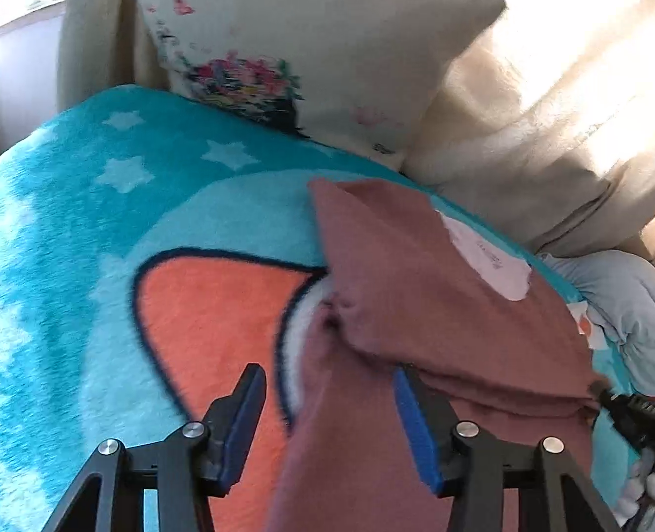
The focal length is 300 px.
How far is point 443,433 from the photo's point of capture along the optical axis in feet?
0.23

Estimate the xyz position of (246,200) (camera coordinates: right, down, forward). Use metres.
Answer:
(-0.068, -0.056, 0.247)

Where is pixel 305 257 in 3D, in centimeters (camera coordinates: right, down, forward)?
(-1.7, -0.7, 23.3)

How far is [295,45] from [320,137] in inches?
4.96

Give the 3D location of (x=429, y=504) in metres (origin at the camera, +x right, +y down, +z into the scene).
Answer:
(0.059, 0.137, 0.128)

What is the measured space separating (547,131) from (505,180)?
10.3 centimetres

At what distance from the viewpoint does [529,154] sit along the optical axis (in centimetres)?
29.9

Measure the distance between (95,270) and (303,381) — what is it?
6.26 inches

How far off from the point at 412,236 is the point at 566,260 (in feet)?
1.40

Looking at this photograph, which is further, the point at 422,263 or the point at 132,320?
the point at 422,263

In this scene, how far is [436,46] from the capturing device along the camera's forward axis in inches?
7.77

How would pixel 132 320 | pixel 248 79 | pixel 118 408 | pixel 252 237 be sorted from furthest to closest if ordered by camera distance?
pixel 248 79 → pixel 252 237 → pixel 132 320 → pixel 118 408

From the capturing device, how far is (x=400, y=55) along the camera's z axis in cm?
21.2

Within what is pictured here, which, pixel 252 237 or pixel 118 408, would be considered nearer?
pixel 118 408

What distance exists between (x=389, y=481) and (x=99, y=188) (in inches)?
12.07

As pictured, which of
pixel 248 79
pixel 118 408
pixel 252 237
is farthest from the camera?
pixel 248 79

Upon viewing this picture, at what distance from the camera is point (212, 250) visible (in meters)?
0.21

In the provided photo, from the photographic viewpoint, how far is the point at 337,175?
316 mm

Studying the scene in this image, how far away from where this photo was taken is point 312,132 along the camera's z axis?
32.2cm

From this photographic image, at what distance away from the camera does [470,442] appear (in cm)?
6.2

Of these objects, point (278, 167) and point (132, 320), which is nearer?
point (132, 320)

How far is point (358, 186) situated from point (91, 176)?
254 millimetres

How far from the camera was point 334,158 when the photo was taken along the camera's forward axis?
33.7 centimetres
